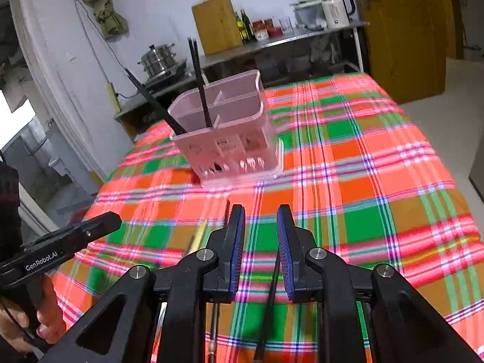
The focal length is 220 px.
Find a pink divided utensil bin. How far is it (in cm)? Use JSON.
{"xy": [241, 149], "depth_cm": 31.6}
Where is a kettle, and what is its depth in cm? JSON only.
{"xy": [337, 14], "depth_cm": 106.6}
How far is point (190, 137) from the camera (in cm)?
30.7
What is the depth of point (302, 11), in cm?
128.5
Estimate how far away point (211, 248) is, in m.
0.085
